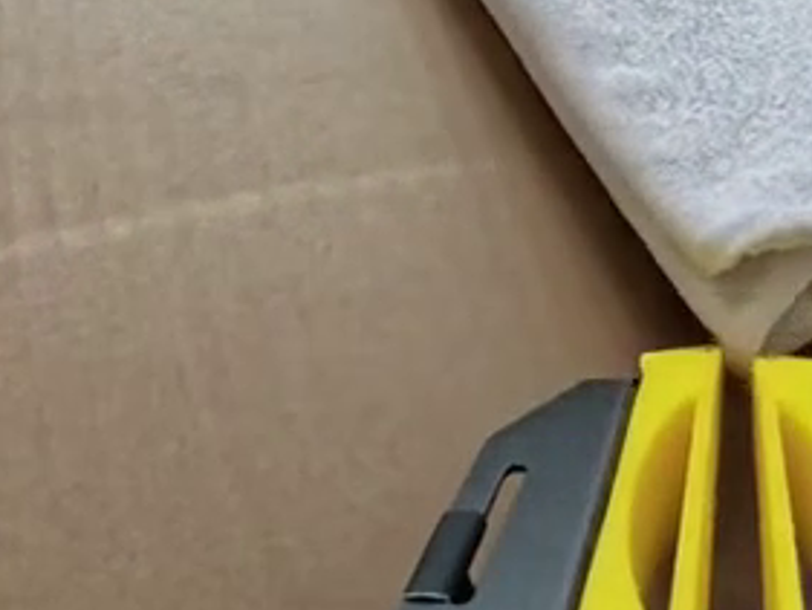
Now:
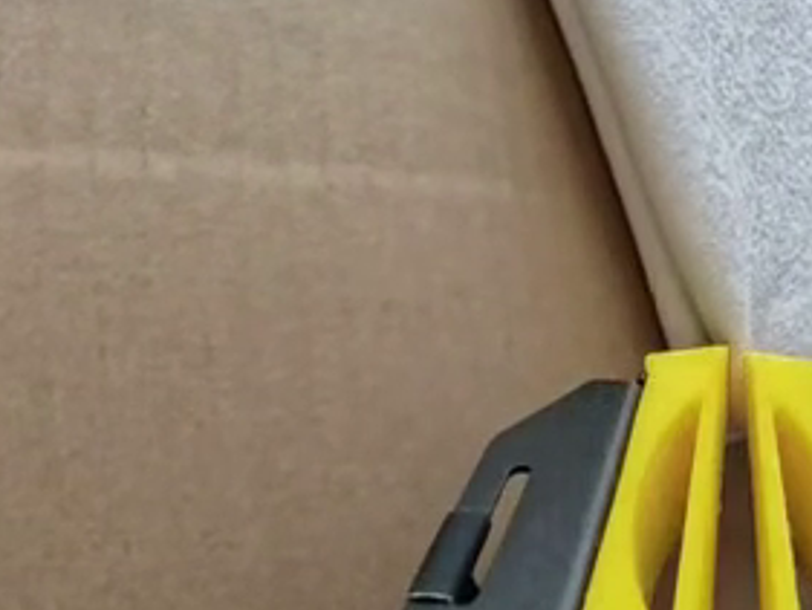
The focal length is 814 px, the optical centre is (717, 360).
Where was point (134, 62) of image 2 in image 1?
[81, 149]
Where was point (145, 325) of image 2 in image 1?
[122, 364]
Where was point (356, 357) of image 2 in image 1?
[320, 351]
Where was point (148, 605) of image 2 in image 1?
[154, 604]
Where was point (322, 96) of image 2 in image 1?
[255, 130]
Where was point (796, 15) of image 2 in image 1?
out of view
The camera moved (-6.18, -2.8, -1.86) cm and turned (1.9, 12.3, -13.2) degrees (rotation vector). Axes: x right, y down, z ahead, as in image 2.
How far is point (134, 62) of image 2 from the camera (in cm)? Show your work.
Match in image 1: (81, 149)
Lens distortion: too large to triangulate
Depth by eye ≈ 18.7 cm
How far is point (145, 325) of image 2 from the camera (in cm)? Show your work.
Match in image 1: (122, 364)
Lens distortion: too large to triangulate
Depth by eye ≈ 17.8 cm
